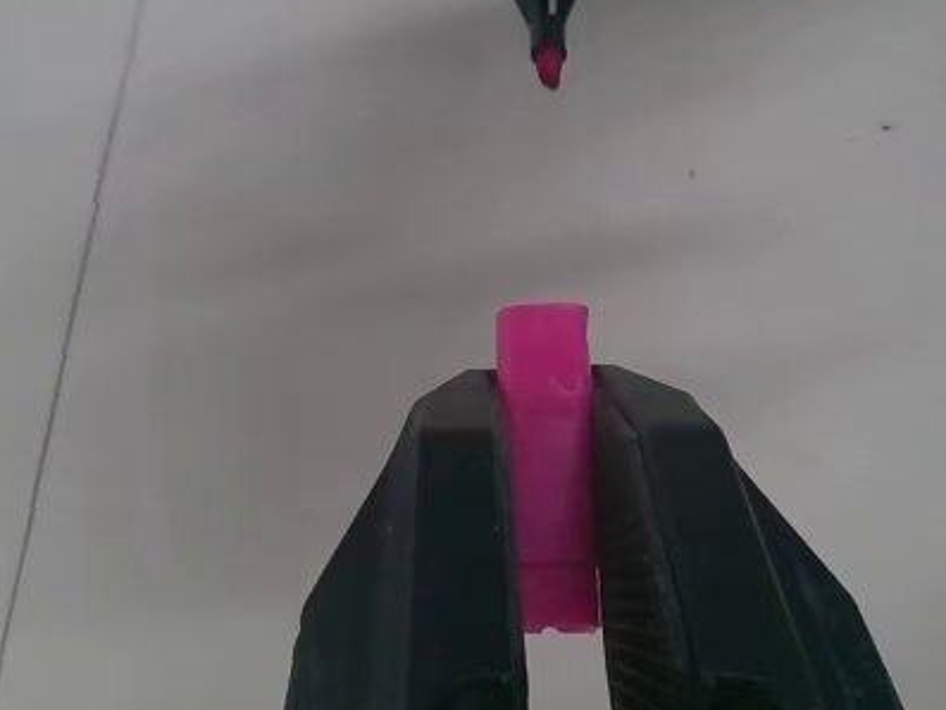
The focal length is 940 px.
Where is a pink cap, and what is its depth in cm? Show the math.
Location: (539, 339)
Opposite edges: (543, 305), (552, 626)
Size in pixels = sqrt((552 - 543)^2 + (626 - 305)^2) = 321 px
Actual size: about 3.1 cm
Distance = focal length * actual size / size in pixels = 940 * 3.1 / 321 = 9.1 cm
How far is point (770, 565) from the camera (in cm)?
6.6
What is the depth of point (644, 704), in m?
0.07
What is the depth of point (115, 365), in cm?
25.0
